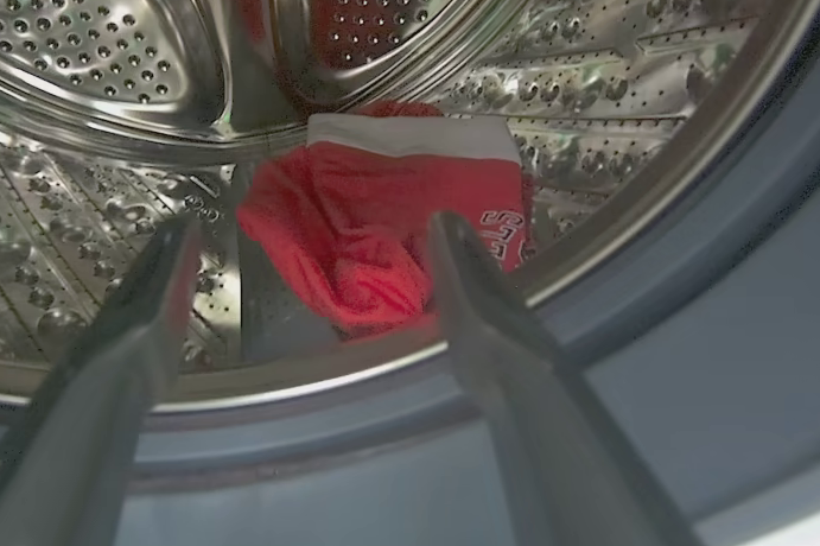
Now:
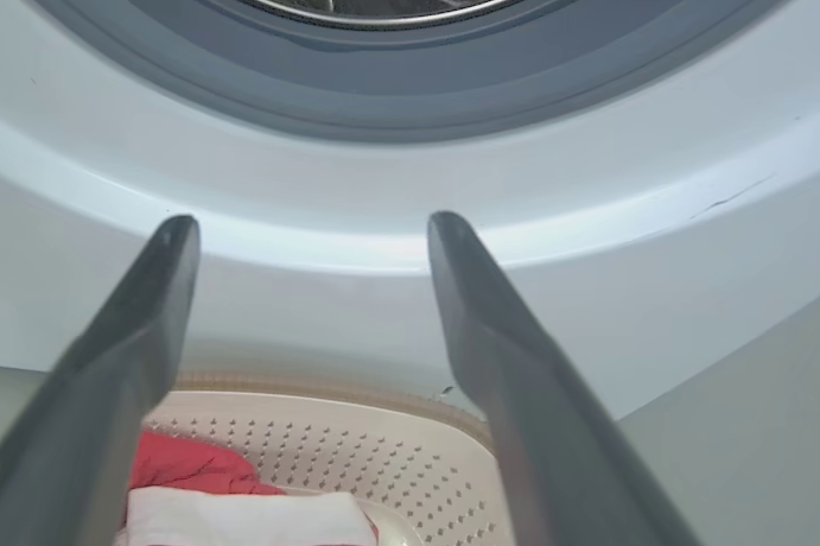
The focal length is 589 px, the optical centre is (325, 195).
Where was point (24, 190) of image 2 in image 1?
out of view
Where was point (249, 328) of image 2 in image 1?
out of view
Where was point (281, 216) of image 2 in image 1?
out of view
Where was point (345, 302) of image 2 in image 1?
out of view
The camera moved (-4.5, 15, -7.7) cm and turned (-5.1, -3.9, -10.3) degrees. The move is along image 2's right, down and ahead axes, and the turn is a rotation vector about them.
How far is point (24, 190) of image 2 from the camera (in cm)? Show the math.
Match in image 1: out of view, so can't triangulate
Depth: about 28.6 cm
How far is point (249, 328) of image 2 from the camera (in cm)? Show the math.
Match in image 1: out of view, so can't triangulate
Depth: about 37.7 cm
